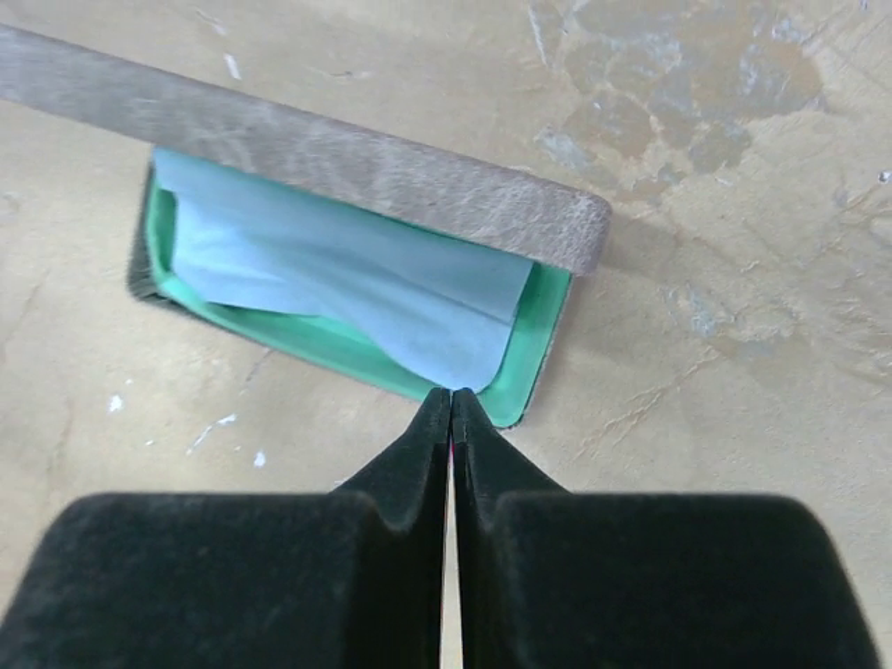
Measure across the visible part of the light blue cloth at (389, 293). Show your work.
Real span ≈ 13.5 cm
Edges: (176, 228), (511, 330)
Span in pixels = √((511 − 176)² + (330 − 228)²) = 350 px
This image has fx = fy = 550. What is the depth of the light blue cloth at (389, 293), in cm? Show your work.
Distance = focal length × real span ÷ span in pixels = 550 × 13.5 ÷ 350 = 21.2 cm
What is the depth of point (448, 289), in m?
0.204
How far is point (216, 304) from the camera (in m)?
0.212
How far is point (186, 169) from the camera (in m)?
0.189
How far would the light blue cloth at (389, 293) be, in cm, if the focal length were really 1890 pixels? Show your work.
Distance = focal length × real span ÷ span in pixels = 1890 × 13.5 ÷ 350 = 72.9 cm
